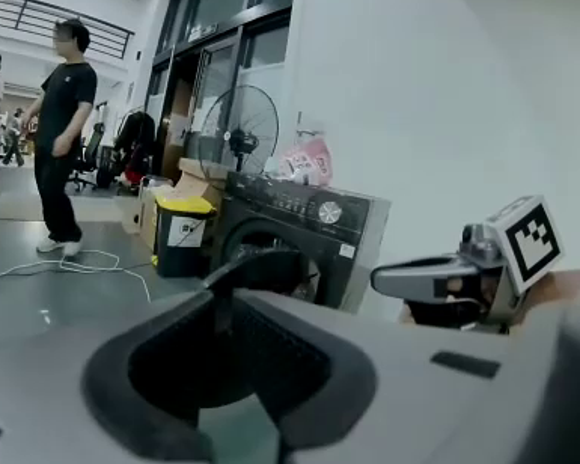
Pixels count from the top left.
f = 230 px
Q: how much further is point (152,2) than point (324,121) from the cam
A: about 1.38 meters
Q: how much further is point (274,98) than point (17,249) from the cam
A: about 1.16 meters
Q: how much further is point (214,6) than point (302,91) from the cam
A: about 0.94 meters
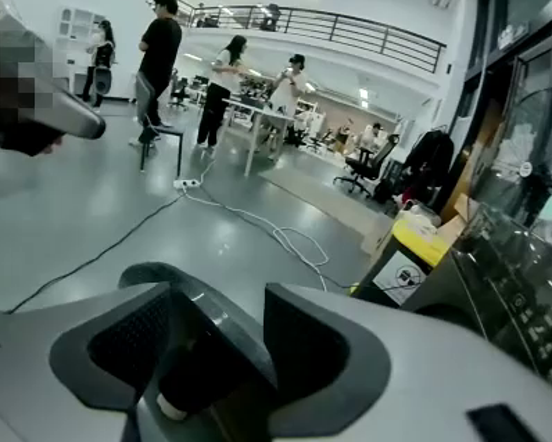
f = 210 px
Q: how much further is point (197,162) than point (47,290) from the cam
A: about 1.63 meters
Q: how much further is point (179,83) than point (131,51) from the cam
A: about 1.91 meters
